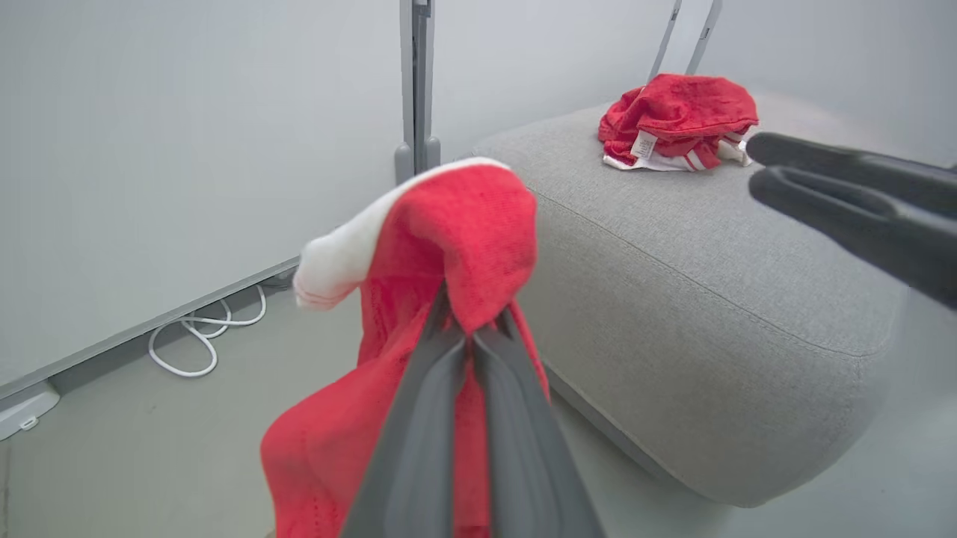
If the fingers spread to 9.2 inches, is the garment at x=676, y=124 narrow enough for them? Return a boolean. true
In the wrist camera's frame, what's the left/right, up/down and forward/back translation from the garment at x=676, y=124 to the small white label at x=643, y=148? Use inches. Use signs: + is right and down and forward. (-0.8, 0.7, 1.4)
